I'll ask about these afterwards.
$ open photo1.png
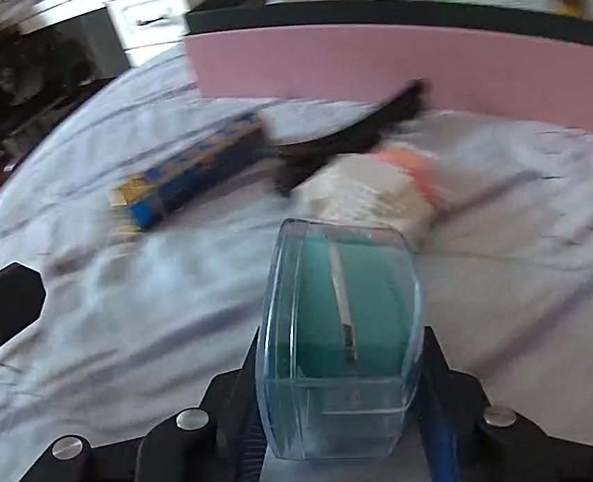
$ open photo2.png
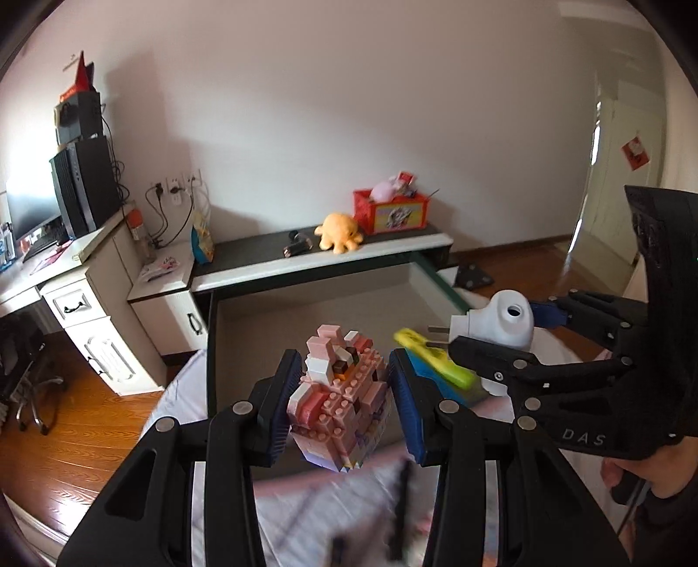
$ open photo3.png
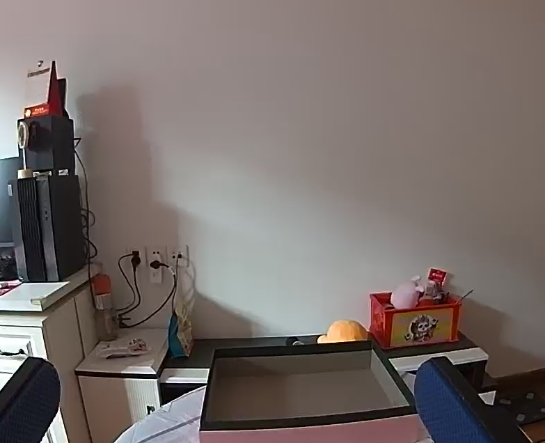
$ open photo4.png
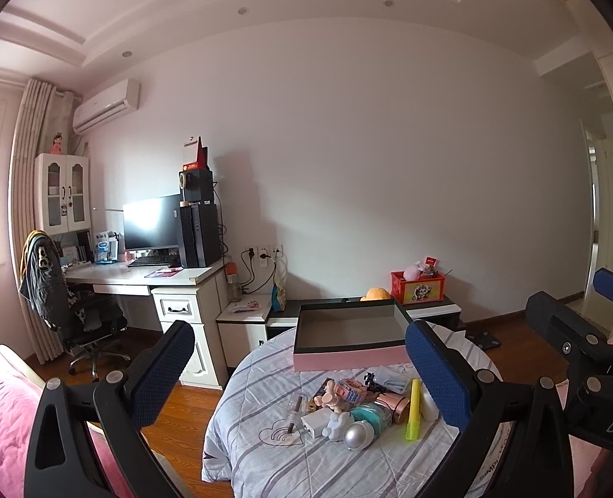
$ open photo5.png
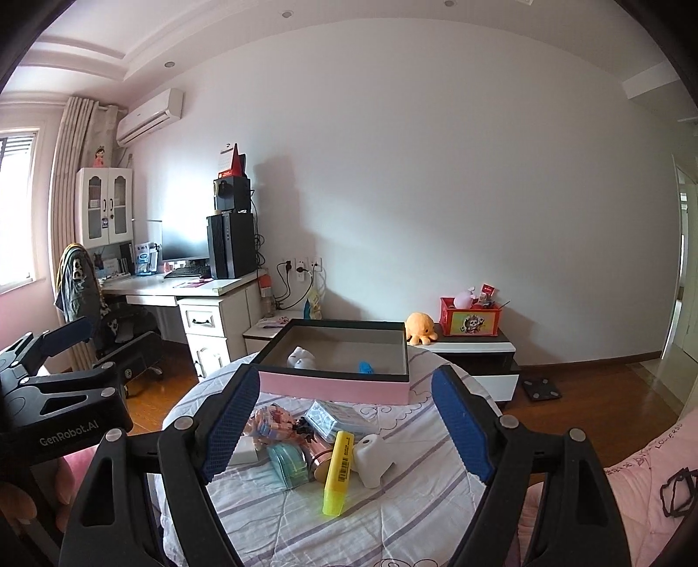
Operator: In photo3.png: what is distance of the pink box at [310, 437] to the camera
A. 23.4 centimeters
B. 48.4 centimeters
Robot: B
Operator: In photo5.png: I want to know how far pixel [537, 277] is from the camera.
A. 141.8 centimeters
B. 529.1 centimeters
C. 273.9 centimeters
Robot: A
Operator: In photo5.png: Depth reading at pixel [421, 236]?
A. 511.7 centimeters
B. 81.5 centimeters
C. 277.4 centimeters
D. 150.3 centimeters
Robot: D
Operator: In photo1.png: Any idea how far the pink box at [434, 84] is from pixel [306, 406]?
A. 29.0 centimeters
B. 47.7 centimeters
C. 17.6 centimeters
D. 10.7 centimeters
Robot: C
